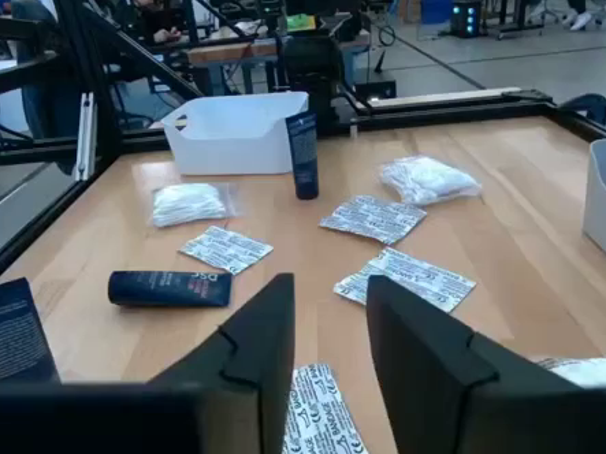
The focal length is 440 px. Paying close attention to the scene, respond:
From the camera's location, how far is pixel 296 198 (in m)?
0.54

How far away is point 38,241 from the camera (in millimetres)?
511

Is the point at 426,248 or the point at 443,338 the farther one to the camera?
the point at 426,248

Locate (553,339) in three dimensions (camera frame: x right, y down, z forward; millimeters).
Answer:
(173, 78, 311)

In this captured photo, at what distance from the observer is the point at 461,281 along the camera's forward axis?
375 millimetres

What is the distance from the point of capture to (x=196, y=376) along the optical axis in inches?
2.33

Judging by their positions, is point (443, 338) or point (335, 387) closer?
point (443, 338)

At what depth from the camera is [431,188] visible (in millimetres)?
495

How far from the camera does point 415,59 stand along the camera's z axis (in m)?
4.74

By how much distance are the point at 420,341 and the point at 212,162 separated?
0.58 meters

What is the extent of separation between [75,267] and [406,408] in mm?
451

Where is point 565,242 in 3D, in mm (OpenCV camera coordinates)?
(239, 14, 409)

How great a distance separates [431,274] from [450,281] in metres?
0.02

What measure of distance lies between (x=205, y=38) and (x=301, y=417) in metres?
2.26

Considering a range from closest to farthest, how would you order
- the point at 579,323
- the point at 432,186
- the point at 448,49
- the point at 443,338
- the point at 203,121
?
the point at 443,338
the point at 579,323
the point at 432,186
the point at 203,121
the point at 448,49

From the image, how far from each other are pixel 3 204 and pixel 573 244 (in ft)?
10.18

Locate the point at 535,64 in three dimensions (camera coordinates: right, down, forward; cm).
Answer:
(215.0, -150.1, 411.4)

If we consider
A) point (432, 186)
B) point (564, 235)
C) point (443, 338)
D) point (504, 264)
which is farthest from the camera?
point (432, 186)

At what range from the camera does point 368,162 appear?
626mm

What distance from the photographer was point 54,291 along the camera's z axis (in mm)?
417

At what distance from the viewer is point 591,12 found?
5.22 metres

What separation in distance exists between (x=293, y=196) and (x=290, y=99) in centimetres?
20.3

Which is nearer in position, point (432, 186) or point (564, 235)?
point (564, 235)
